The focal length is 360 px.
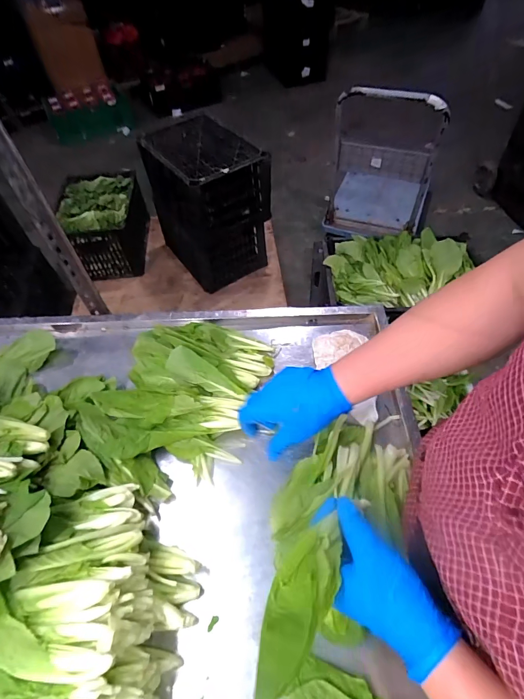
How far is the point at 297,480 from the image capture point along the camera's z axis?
1.585 feet

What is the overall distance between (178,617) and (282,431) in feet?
0.77

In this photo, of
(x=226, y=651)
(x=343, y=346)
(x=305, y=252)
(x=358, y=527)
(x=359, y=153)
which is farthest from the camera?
(x=305, y=252)

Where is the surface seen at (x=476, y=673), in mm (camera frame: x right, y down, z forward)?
(155, 233, 262)

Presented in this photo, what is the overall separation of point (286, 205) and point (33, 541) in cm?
174.2

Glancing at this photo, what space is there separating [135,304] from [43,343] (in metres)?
0.94

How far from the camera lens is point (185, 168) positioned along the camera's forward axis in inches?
45.71

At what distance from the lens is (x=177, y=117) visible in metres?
2.28

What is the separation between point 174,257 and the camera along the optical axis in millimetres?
1636

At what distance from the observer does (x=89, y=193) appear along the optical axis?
147.8 centimetres

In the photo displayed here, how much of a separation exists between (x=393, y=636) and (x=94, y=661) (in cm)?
25.3

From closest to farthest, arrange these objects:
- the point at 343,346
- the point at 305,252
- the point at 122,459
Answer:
the point at 122,459 < the point at 343,346 < the point at 305,252

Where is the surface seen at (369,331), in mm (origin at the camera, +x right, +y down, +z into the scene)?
(193, -32, 654)

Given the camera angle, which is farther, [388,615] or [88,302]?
[88,302]

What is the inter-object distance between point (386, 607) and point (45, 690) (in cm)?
28.9

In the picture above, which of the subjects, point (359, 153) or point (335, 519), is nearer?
point (335, 519)

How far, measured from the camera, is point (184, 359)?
1.862 ft

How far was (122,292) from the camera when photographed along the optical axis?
4.930 feet

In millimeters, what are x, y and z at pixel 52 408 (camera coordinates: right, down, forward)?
(-293, 83, 509)

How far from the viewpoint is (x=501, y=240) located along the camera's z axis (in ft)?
5.97

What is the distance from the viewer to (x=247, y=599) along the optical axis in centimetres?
44.5

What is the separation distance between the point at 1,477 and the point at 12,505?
0.04 m

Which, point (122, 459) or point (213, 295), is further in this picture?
point (213, 295)
